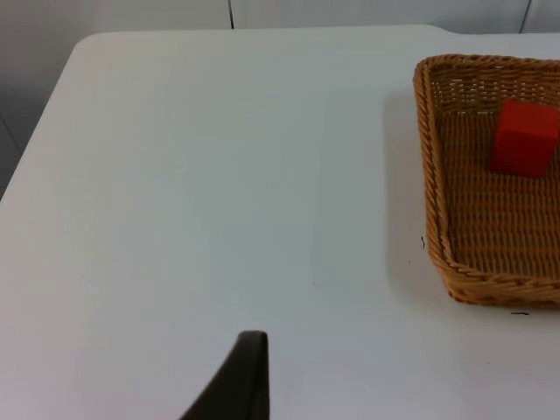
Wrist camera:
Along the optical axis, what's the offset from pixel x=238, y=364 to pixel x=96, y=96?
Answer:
53.2 centimeters
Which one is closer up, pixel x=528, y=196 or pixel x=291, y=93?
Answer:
pixel x=528, y=196
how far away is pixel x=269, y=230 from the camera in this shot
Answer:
51.3 centimeters
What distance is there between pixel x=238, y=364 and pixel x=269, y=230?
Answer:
38.3 centimeters
